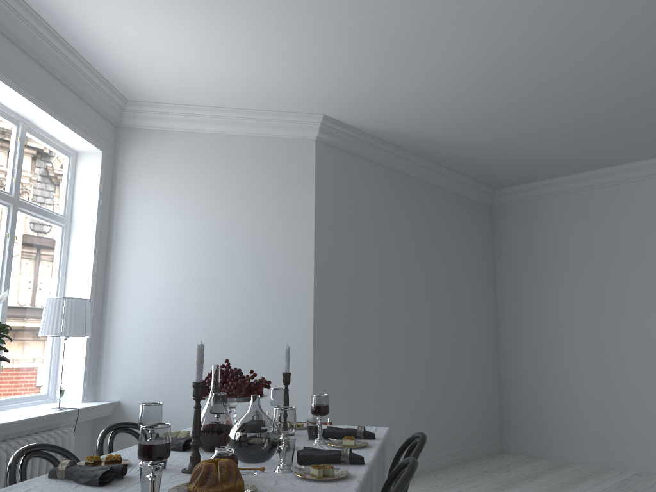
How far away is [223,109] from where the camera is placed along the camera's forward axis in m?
5.01

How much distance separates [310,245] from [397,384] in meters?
1.76

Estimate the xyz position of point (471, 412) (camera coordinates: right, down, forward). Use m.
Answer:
(1.68, 1.96, 6.67)

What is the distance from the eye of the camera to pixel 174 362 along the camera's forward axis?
15.4 feet

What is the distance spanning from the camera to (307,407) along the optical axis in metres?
4.80

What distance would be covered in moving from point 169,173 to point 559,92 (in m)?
3.36

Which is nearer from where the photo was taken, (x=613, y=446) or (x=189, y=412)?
(x=189, y=412)

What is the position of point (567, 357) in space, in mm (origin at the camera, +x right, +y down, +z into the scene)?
(2838, 1322, 6720)

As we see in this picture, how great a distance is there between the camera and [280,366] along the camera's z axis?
4830 millimetres

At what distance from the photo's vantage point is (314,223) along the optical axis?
5100 millimetres

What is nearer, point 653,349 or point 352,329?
point 352,329

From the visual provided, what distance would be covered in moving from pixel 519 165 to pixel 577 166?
666 mm

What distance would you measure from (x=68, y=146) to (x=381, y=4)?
109 inches

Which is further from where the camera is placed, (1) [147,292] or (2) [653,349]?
(2) [653,349]

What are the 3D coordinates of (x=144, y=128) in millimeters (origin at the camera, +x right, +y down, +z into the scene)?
(-1615, -1035, 5000)

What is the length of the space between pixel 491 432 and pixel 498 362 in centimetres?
88

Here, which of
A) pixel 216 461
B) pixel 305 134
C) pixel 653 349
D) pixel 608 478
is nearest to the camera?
pixel 216 461

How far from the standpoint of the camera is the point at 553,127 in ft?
17.8

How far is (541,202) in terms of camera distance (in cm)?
721

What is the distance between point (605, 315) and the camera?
6.50 metres

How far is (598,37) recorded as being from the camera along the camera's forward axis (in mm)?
3848

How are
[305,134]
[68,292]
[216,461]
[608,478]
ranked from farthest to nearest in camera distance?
1. [608,478]
2. [305,134]
3. [68,292]
4. [216,461]

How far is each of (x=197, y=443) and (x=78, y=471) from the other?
377 mm
